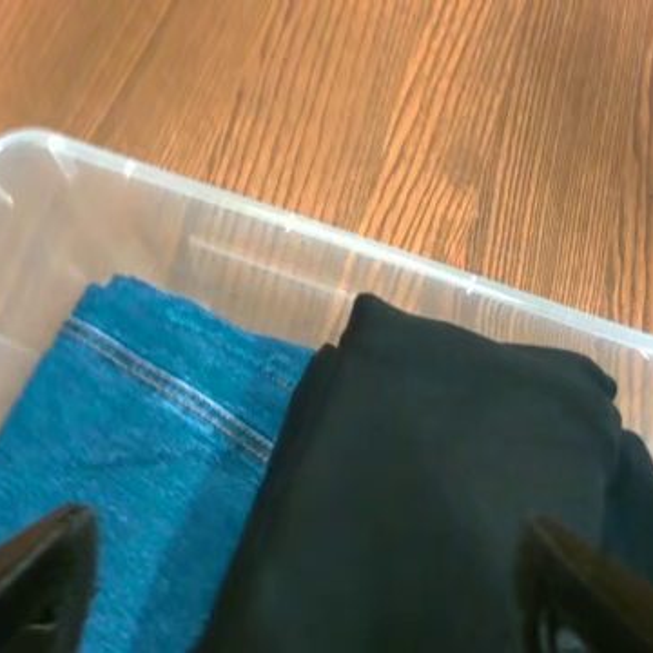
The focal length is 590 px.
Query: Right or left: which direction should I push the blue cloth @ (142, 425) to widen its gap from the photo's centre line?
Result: left
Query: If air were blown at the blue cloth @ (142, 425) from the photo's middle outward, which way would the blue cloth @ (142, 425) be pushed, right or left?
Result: left
